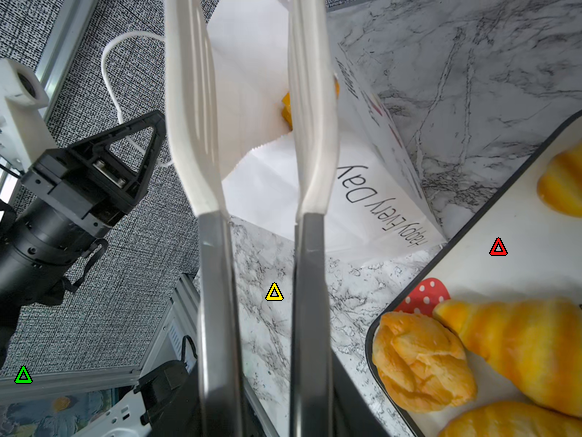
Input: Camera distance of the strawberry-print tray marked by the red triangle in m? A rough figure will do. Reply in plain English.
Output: Judging by eye, the strawberry-print tray marked by the red triangle is 0.27 metres from the camera.
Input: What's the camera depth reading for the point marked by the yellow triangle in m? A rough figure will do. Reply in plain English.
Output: The depth of the point marked by the yellow triangle is 0.45 metres.
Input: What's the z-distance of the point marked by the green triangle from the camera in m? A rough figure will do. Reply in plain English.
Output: The point marked by the green triangle appears at a camera distance of 0.50 metres.
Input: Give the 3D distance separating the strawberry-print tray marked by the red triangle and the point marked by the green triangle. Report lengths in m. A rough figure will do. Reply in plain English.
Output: Going straight from the strawberry-print tray marked by the red triangle to the point marked by the green triangle covers 0.89 metres.
